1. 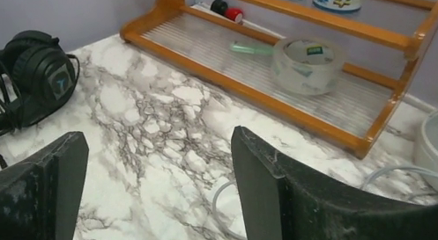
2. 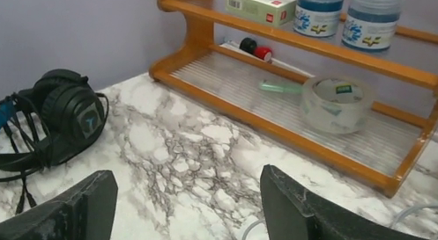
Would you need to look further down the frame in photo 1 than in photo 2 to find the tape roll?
no
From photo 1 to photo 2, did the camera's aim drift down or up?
up
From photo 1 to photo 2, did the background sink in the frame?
yes
